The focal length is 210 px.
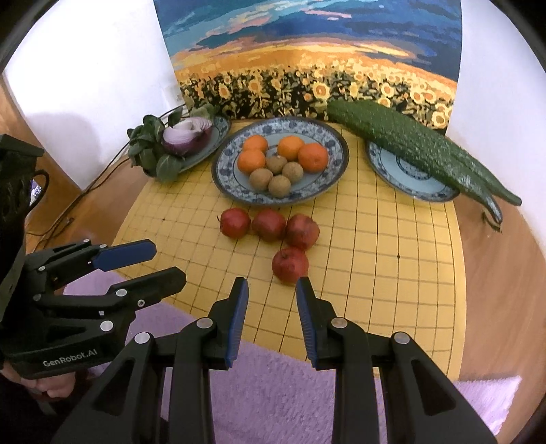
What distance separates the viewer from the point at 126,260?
5.57 inches

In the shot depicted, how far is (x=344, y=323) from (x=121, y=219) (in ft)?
1.157

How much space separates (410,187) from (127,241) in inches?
15.14

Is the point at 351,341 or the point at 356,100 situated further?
the point at 356,100

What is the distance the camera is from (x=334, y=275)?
0.183 meters

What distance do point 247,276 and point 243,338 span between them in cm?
6.0

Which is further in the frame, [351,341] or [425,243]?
[425,243]

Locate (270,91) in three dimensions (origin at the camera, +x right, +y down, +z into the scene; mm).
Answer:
(-5, -229, 295)

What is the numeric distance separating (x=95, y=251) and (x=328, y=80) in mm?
356

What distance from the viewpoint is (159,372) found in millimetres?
57

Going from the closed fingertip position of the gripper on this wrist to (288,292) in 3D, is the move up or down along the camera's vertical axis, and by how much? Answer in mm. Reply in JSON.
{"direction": "down", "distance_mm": 21}

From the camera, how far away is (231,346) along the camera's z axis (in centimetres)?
7.1

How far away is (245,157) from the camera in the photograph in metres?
0.233

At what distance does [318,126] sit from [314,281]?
0.719ft

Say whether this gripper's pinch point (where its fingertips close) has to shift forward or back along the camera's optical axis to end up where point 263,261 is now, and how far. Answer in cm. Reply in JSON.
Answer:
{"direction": "forward", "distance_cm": 7.3}

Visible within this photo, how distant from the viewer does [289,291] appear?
18.3 centimetres

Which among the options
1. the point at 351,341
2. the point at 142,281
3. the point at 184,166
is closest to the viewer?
the point at 351,341

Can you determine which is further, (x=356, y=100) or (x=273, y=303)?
(x=356, y=100)

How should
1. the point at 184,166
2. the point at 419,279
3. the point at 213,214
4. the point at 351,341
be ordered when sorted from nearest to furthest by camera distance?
the point at 351,341, the point at 419,279, the point at 213,214, the point at 184,166

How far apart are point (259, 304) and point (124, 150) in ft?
1.634

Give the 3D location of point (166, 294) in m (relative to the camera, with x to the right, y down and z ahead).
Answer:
(-0.070, 0.043, 0.120)

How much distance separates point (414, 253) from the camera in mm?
176

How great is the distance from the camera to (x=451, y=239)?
172 mm

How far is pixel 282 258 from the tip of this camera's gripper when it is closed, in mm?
44

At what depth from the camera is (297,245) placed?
18.5 centimetres

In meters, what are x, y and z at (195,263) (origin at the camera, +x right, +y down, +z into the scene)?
(-0.085, 0.038, 0.214)

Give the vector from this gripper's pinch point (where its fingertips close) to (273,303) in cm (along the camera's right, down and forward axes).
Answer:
(-0.2, 3.0, 5.1)
